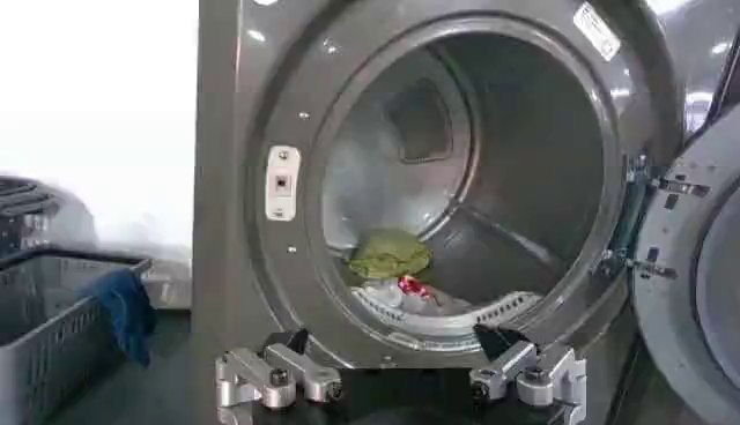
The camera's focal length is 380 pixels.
Tell me which of the point at (598, 327) and the blue cloth seen at (121, 313) is more distant from the lens.
blue cloth seen at (121, 313)

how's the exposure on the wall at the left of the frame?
Overexposed, blown out to white

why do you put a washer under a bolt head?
It spreads the clamping load over a larger area and protects the surface.

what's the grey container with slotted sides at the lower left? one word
Basket

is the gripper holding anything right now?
No, the gripper isn't holding anything.

